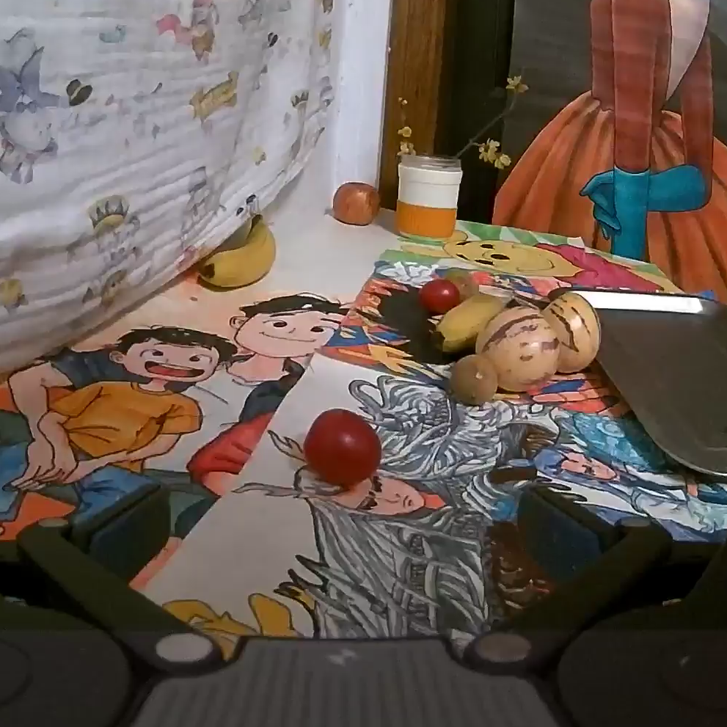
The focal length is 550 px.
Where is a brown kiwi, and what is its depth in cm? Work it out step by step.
Pixel: (475, 380)
Opposite edges: (459, 359), (483, 402)
Apparent size = √((483 - 459)² + (402 - 359)²) = 49 px
Real size ≈ 2.7 cm
Depth = focal length × real size / apparent size = 550 × 2.7 / 49 = 30.3 cm
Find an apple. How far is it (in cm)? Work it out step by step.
Pixel: (357, 202)
Opposite edges: (332, 201), (378, 205)
Apparent size = √((378 - 332)² + (205 - 201)²) = 46 px
Real size ≈ 6.3 cm
Depth = focal length × real size / apparent size = 550 × 6.3 / 46 = 75.3 cm
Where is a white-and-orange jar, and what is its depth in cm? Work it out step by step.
Pixel: (428, 195)
Opposite edges: (397, 194), (458, 199)
Apparent size = √((458 - 397)² + (199 - 194)²) = 61 px
Real size ≈ 7.8 cm
Depth = focal length × real size / apparent size = 550 × 7.8 / 61 = 70.3 cm
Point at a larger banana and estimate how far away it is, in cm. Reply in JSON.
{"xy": [241, 261], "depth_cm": 44.8}
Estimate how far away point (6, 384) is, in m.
0.251
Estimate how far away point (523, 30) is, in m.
0.802
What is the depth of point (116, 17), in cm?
23.7
